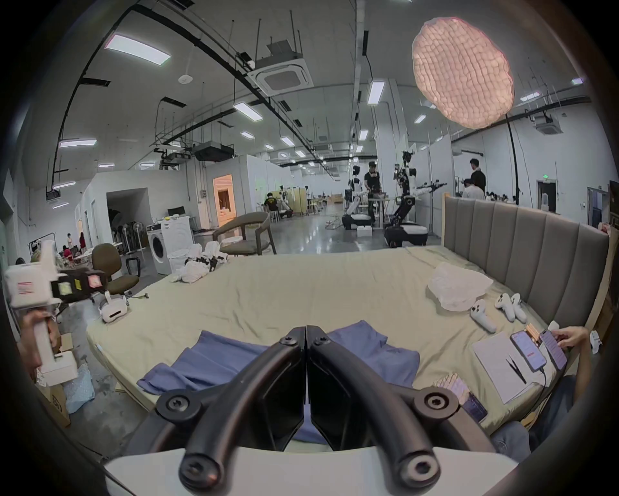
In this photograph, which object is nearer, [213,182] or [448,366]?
[448,366]

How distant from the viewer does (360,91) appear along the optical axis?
4803 millimetres

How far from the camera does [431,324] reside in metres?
0.450

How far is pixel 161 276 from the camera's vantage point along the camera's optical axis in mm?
2304

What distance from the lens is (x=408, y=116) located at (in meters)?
5.619

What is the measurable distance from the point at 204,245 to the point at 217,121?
516.6 cm

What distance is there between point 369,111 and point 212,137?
6.396 m

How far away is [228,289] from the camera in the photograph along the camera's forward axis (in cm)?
83.1

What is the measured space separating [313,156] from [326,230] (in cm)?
469.2

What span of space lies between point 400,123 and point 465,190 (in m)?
4.026

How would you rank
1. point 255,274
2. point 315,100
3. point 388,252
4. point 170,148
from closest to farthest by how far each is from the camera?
point 255,274 < point 388,252 < point 170,148 < point 315,100

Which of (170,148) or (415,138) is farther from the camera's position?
(415,138)

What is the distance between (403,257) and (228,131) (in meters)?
8.399

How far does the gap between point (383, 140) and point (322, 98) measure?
9.753 feet

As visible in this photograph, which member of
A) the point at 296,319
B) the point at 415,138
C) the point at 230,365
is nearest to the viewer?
the point at 230,365

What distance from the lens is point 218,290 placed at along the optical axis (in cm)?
83.0

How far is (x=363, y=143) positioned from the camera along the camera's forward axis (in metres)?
6.976

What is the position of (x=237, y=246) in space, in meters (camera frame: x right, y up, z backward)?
(-0.753, 0.020, -1.822)

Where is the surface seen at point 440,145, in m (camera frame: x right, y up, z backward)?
(2.152, 1.702, -2.205)

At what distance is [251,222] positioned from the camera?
6.740ft

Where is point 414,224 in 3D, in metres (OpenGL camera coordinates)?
(1.717, 0.395, -2.673)

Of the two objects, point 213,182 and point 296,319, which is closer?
point 296,319

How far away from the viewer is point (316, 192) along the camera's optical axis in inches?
307.50
